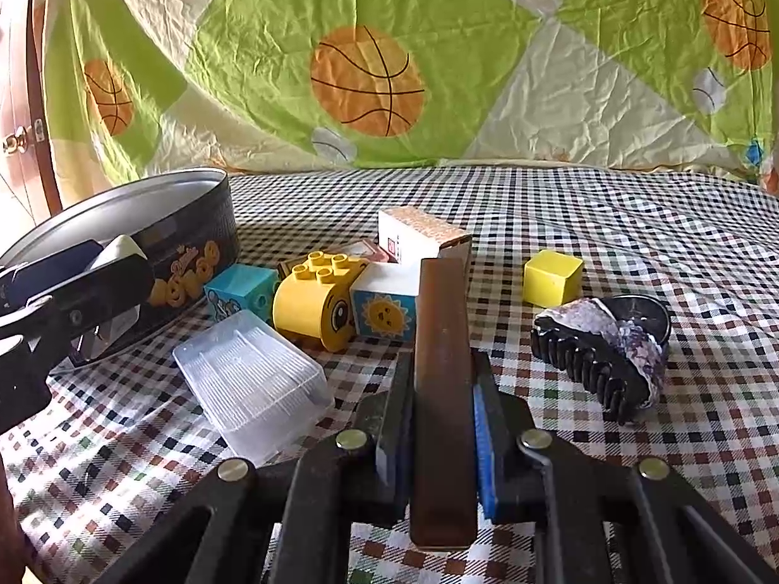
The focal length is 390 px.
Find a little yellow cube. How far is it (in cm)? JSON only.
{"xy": [551, 274], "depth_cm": 22.0}
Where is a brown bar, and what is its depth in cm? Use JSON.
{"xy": [442, 508], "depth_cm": 7.7}
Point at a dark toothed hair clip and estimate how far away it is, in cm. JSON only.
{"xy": [611, 342], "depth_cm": 15.6}
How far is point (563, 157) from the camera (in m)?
0.506
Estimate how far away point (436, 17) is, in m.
0.423
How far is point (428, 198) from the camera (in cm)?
42.2
